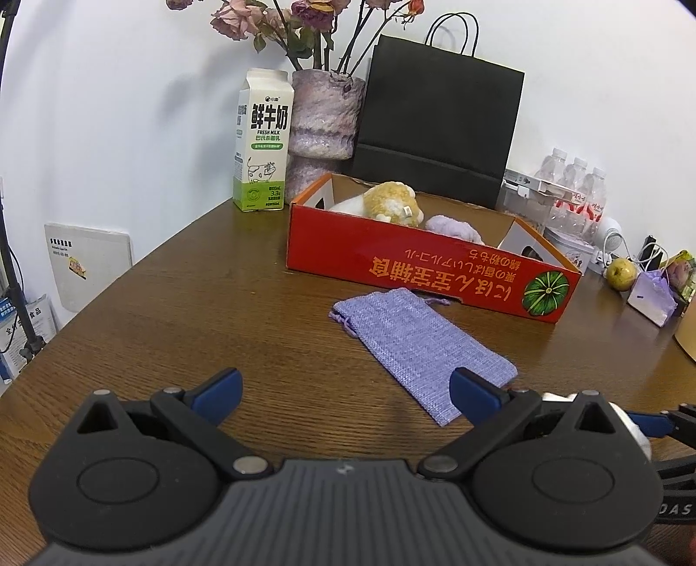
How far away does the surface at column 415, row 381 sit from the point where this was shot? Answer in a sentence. The surface at column 415, row 381 has a depth from the camera of 21.6 centimetres.
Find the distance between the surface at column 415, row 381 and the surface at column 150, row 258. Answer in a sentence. Between the surface at column 415, row 381 and the surface at column 150, row 258, the distance is 30.2 centimetres.
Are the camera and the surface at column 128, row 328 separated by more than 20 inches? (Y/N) N.
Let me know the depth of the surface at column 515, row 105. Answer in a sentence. The surface at column 515, row 105 lies at roughly 41.6 centimetres from the camera.
